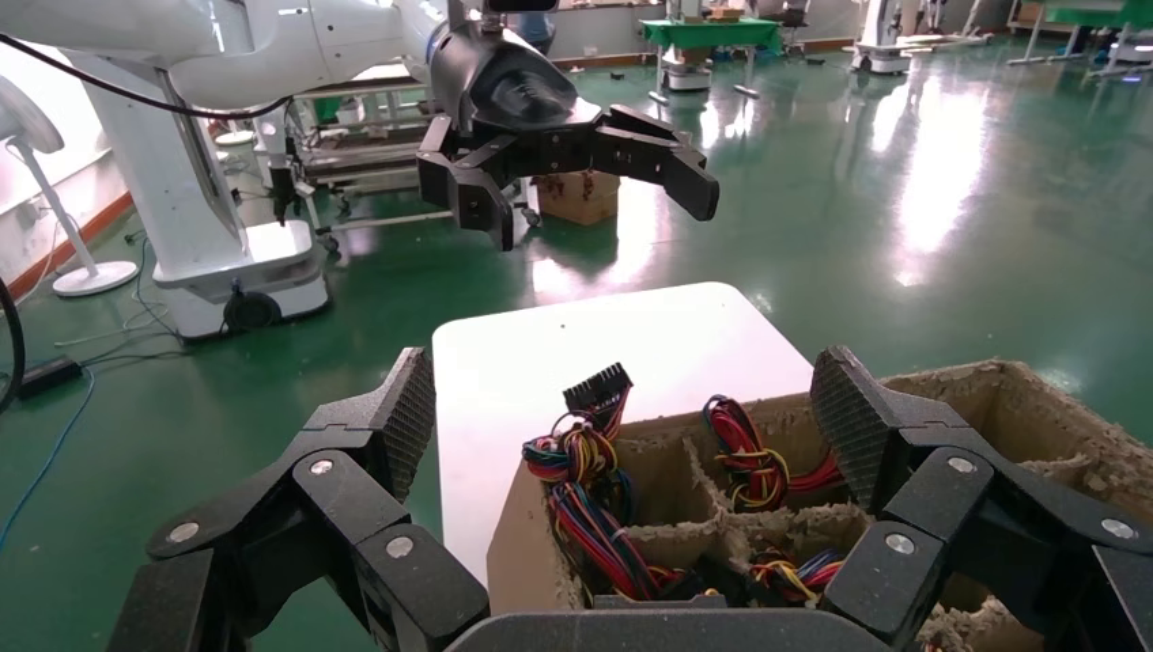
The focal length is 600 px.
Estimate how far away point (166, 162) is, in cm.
187.0
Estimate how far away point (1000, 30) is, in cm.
730.8
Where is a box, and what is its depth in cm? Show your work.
Position in the image: (574, 193)
Edge pixels: (539, 198), (616, 198)
Size in the image = 616 - 539 = 77 px
Real size: about 41.2 cm
Depth = focal length * real size / size in the image = 600 * 41.2 / 77 = 321.0 cm
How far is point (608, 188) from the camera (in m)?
3.091
